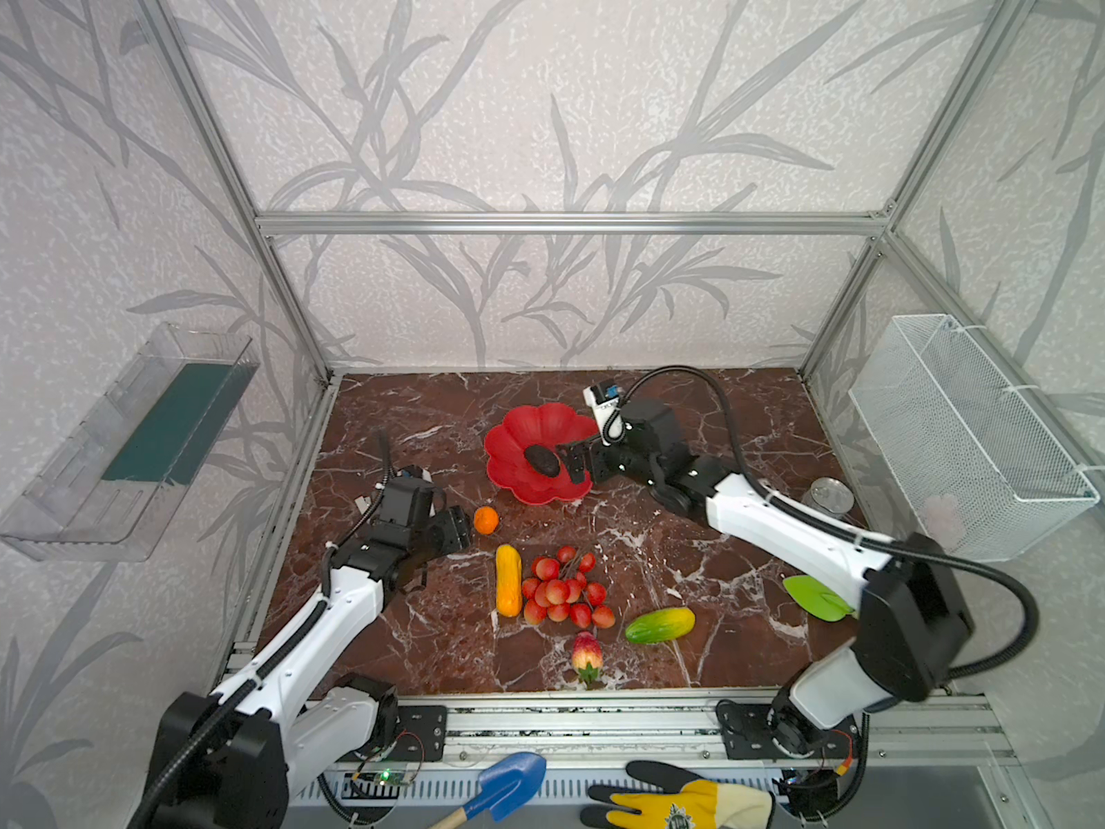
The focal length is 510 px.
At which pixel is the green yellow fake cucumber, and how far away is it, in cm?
(659, 624), 81.9 cm
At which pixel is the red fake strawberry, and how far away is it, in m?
(587, 656), 0.783 m
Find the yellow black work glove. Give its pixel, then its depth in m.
(650, 783), 0.709 m
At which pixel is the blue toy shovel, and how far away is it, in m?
(508, 781), 0.716 m
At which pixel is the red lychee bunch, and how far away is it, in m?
(559, 590), 0.811 m
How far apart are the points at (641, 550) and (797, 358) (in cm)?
67.4
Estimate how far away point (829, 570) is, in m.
0.487
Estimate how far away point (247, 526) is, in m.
0.973
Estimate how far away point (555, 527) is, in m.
0.977
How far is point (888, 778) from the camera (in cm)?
72.5
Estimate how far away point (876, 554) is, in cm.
46.5
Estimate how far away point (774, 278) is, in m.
1.098
